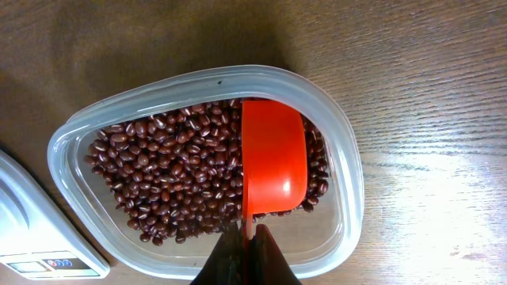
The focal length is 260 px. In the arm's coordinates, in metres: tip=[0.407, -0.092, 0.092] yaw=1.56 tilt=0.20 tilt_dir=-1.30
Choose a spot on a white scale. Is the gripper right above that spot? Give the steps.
White scale: pixel (46, 252)
Going straight down, the gripper lands at: (278, 126)
Offset right in the image ≈ -0.262 m
Offset up in the image ≈ -0.178 m
Image right, in the arm's axes = (cos(yaw), sin(yaw)) = (cos(1.56), sin(1.56)) = (0.011, 1.000)
Image up, in the arm's axes = (-sin(yaw), cos(yaw)) = (-1.000, 0.011)
Move = offset right × image right + offset up × image up = -0.262 × (0.011, 1.000) + (-0.178) × (-1.000, 0.011) = (0.175, -0.264) m
New position = tip + move = (0.407, -0.092) + (0.175, -0.264) = (0.582, -0.356) m
Distance to move = √(0.175² + (-0.264)²) = 0.317 m
Lined up (within 0.02 m)? 0.317 ≥ 0.02, so no
